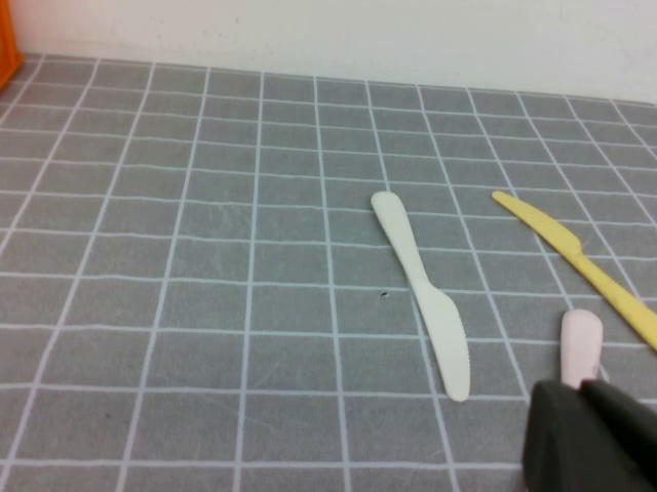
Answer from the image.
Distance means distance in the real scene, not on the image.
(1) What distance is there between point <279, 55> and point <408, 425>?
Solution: Best guess: 39.5 cm.
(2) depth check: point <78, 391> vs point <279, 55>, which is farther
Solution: Point <279, 55> is deeper.
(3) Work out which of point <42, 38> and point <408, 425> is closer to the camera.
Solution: Point <408, 425> is nearer the lens.
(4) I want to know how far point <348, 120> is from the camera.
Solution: Close to 54.4 cm.
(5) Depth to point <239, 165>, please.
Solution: 47.1 cm from the camera.
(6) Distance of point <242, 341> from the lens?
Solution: Roughly 34.0 cm.
